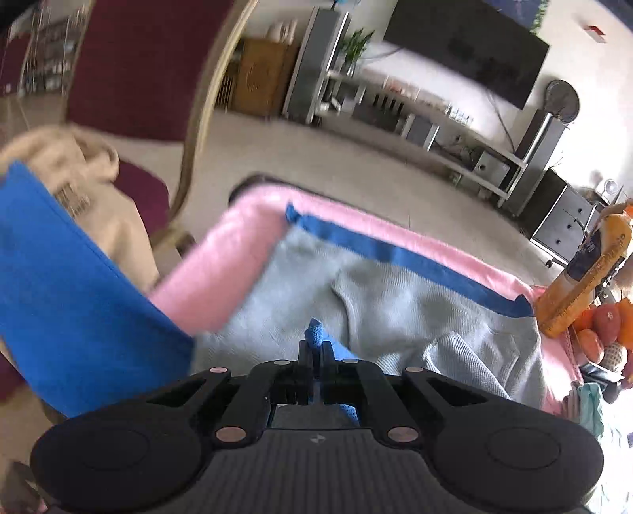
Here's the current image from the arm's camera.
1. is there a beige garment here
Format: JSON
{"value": true}
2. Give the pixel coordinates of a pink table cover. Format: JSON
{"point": [222, 269]}
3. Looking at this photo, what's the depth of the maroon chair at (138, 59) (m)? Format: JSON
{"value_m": 0.272}
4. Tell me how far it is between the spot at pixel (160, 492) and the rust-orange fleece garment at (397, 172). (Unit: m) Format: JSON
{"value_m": null}
